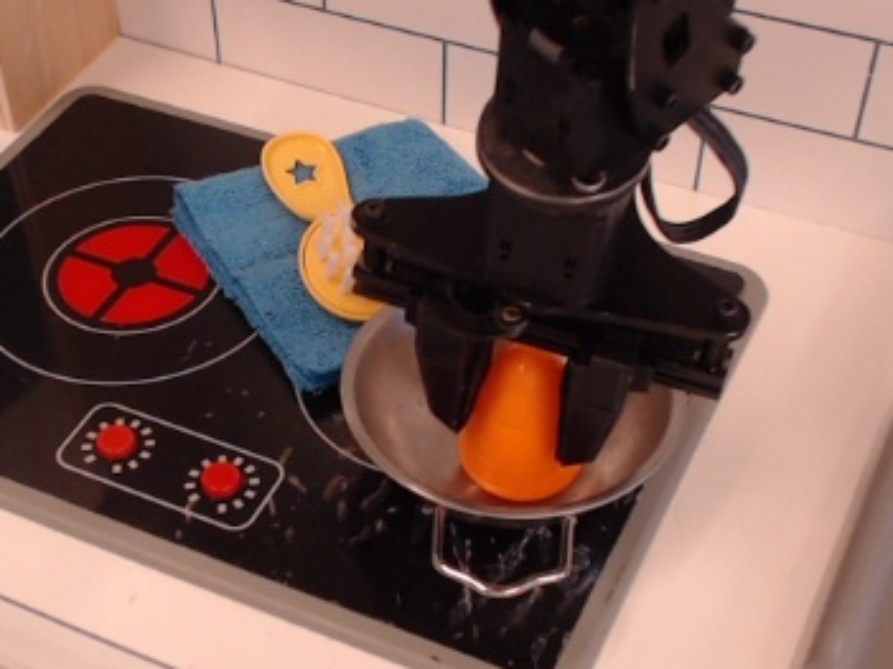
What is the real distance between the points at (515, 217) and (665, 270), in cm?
4.7
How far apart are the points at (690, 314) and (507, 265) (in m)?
0.05
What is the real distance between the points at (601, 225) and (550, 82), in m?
0.04
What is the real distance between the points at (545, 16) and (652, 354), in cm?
10.4
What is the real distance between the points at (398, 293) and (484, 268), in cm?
3.6
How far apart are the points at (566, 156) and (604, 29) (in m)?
0.03
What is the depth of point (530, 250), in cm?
36.9
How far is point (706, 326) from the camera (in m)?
0.38
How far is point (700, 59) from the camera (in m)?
0.33
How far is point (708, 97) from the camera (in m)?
0.34
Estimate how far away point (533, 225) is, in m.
0.36
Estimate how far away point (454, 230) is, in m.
0.39
